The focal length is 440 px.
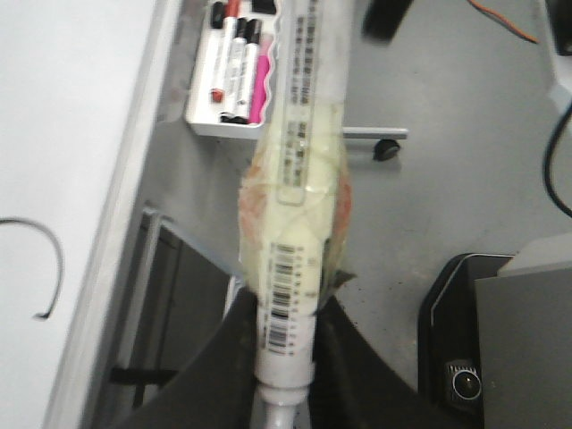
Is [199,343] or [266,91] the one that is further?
[199,343]

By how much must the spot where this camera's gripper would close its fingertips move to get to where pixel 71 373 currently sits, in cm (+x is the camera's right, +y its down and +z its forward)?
(-11.8, 6.4, 12.9)

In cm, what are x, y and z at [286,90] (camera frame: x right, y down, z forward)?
(0.0, -2.2, 9.3)

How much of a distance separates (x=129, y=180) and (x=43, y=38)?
97 millimetres

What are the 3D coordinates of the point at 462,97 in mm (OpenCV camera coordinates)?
(481, -270, 1214)

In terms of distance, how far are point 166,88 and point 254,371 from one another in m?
0.28

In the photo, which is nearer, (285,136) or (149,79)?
(285,136)

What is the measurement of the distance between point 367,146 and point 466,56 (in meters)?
0.40

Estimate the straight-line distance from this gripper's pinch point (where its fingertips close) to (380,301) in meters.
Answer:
0.96

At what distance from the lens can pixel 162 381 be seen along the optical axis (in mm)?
407

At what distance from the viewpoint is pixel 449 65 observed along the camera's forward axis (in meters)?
1.26

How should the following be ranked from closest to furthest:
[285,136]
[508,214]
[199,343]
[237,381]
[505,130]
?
[237,381] → [285,136] → [199,343] → [508,214] → [505,130]

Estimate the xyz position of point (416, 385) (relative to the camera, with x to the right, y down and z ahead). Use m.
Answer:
(0.276, 0.404, 0.949)

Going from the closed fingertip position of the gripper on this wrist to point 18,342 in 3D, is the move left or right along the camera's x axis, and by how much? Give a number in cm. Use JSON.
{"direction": "left", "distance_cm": 13.8}

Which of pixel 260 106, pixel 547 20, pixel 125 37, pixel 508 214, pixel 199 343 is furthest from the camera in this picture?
pixel 508 214

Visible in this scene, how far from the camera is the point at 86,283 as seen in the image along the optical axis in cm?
26.0

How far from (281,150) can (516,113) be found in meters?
1.26

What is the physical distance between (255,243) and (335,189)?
23mm

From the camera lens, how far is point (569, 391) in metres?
0.55

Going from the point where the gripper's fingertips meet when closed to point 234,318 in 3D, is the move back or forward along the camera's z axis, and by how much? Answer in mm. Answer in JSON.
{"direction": "back", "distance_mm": 23}

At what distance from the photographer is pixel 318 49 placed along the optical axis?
0.09m

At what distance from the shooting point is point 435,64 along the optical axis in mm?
1268

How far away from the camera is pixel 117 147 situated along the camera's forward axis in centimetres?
28.9

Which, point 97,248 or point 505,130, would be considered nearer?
point 97,248

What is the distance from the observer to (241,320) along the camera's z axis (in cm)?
9.3

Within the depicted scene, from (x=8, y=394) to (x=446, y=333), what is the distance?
785 millimetres

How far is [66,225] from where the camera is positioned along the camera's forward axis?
0.26 m
